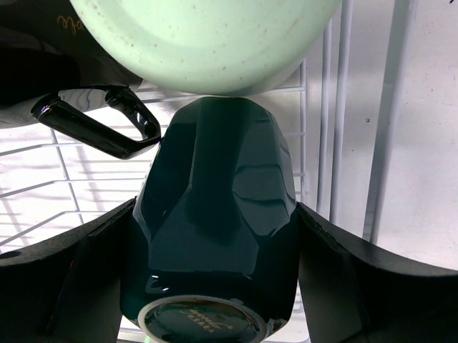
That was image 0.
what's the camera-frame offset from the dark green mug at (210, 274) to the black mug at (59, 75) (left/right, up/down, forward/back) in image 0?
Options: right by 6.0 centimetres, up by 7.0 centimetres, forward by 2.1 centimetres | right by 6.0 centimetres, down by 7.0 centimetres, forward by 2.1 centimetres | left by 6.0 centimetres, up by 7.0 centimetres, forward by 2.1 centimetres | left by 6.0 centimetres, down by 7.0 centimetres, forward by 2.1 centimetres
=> left by 6.0 centimetres, up by 7.0 centimetres, forward by 2.1 centimetres
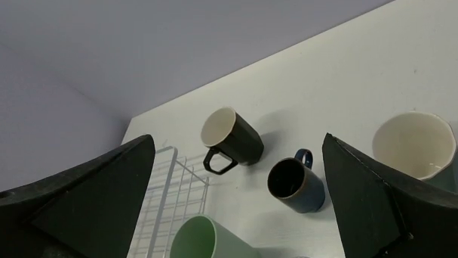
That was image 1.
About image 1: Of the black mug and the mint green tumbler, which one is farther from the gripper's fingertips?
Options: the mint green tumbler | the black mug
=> the black mug
